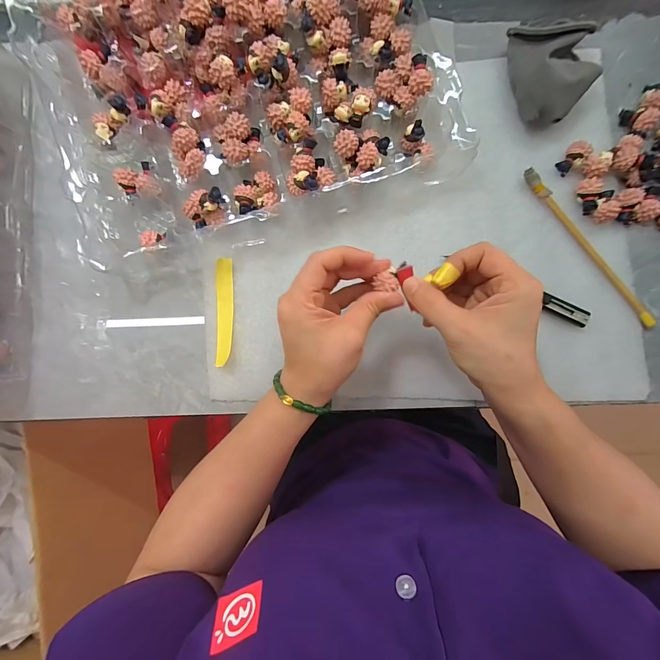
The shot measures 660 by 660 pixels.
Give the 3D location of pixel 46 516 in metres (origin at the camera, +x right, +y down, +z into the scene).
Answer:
(-0.309, 0.203, 0.374)

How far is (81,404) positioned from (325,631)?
0.299 metres

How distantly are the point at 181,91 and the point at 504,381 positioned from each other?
362 millimetres

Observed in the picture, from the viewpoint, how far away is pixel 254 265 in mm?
335

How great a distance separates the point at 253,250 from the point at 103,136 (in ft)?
0.536

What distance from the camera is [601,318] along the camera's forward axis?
318mm

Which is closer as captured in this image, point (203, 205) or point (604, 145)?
point (203, 205)

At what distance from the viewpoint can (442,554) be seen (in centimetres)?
20.4

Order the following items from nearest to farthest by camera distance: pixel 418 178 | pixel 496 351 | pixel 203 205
pixel 496 351 < pixel 203 205 < pixel 418 178

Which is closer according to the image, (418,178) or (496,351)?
(496,351)

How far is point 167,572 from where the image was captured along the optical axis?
0.827 feet

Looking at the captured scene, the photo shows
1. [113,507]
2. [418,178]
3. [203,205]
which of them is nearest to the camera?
[203,205]

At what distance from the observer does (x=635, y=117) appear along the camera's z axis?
1.090 feet

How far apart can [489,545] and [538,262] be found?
258 millimetres

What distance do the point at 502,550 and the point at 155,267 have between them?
357mm

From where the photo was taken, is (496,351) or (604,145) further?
(604,145)

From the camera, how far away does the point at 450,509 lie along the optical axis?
0.798 feet

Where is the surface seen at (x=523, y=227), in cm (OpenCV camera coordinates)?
(18.9, -10.0, 33.6)

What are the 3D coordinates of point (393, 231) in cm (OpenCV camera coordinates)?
(6.2, -9.6, 33.5)

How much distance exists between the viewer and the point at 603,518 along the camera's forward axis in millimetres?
240

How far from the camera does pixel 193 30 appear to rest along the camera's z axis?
0.302 metres

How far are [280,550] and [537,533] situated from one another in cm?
16.1

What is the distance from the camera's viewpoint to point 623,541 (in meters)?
0.236
